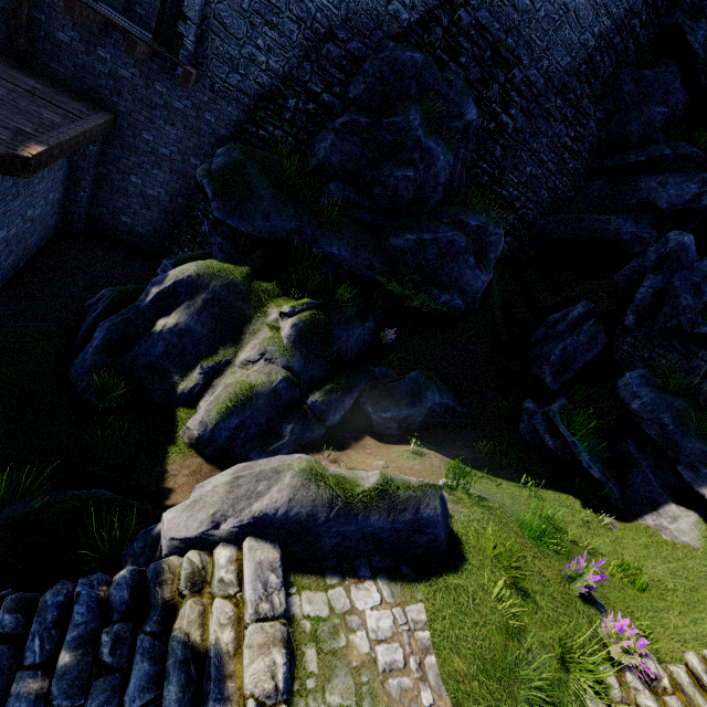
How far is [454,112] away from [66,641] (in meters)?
14.7

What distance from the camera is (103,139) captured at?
11344mm

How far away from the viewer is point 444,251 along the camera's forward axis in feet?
37.7

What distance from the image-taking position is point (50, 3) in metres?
9.41

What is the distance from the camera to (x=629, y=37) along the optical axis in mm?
14000

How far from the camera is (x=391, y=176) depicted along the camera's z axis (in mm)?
10695

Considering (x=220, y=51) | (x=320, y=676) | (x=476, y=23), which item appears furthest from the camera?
(x=476, y=23)

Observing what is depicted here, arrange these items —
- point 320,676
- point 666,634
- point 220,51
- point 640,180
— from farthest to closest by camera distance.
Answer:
1. point 640,180
2. point 220,51
3. point 666,634
4. point 320,676

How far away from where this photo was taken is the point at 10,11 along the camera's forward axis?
366 inches

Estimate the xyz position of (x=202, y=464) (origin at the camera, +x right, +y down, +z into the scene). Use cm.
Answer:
(-307, 226, 719)

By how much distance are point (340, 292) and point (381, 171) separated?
174 inches

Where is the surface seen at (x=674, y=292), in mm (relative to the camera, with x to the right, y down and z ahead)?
(11000, -2102, 12117)

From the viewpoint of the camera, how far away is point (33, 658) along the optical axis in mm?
3264

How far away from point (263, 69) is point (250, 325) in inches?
360

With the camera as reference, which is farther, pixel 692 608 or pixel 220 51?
pixel 220 51

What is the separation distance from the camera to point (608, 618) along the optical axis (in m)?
5.38

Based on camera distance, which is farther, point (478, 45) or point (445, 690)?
point (478, 45)

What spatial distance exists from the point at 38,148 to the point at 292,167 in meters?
5.59

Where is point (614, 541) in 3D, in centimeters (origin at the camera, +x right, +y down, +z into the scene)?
(555, 400, 751)

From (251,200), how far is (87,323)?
16.3ft

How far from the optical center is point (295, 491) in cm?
417

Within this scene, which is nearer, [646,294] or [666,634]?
[666,634]

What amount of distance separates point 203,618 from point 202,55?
1433cm
